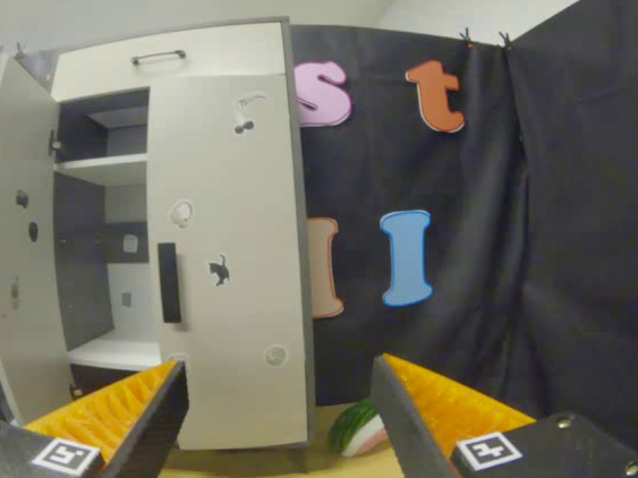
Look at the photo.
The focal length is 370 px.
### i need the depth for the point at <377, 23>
2444 mm

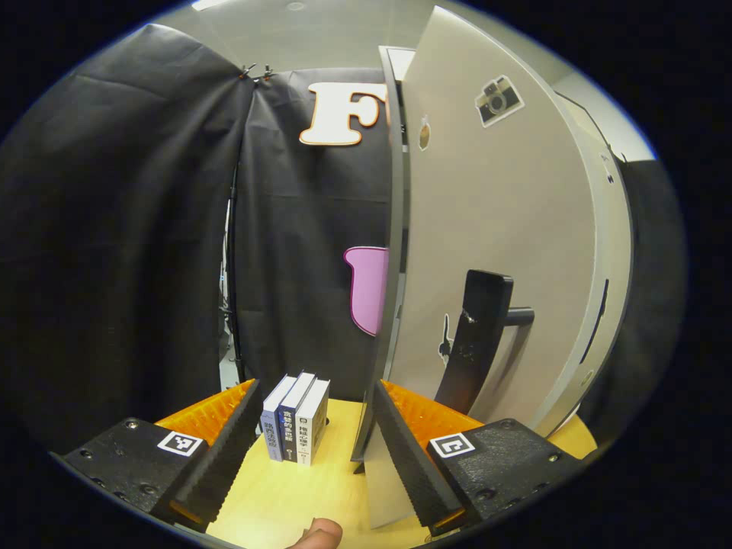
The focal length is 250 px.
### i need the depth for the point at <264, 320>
657 mm

